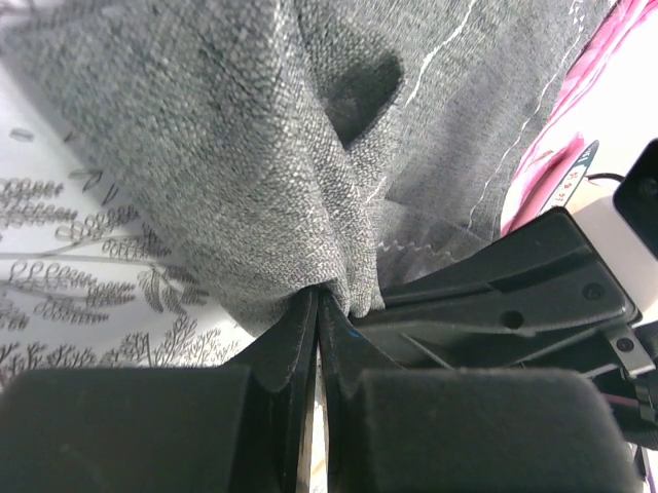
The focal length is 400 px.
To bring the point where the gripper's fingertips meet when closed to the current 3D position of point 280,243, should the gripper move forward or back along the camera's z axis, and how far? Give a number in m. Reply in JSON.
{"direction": "back", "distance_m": 0.045}

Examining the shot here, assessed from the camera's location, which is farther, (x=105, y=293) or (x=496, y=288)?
(x=496, y=288)

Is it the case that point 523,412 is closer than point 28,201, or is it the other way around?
point 523,412

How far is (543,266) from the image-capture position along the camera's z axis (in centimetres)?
17.3

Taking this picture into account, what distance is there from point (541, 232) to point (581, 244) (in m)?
0.017

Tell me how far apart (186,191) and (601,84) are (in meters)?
0.384

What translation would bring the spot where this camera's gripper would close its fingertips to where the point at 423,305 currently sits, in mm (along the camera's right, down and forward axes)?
(45, 6, 24)

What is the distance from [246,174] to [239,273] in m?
0.032

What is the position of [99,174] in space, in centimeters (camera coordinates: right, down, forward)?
(-4.5, -1.5, 8.1)

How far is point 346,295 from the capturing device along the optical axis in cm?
14.1

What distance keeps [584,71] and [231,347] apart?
0.312 meters

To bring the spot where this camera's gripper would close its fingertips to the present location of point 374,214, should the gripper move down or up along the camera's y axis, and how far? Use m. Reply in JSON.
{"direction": "up", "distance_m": 0.032}

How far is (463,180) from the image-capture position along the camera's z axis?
229 millimetres

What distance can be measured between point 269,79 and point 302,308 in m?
0.065

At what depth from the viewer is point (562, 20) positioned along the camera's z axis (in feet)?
0.697

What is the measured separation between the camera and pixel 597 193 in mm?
580

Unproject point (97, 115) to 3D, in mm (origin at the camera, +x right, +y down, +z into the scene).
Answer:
(-40, -24, 71)

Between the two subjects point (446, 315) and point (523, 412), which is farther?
point (446, 315)

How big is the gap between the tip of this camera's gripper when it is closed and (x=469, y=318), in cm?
6.7

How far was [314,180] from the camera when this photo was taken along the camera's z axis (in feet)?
0.337

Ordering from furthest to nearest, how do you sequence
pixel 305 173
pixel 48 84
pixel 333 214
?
pixel 333 214, pixel 305 173, pixel 48 84

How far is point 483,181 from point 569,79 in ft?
0.382

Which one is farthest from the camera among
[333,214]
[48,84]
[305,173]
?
[333,214]

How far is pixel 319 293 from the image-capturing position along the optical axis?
133mm

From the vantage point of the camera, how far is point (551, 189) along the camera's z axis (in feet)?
1.346

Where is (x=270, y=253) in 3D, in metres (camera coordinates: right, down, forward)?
(-0.013, 0.001, 0.105)

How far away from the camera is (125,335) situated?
0.361ft
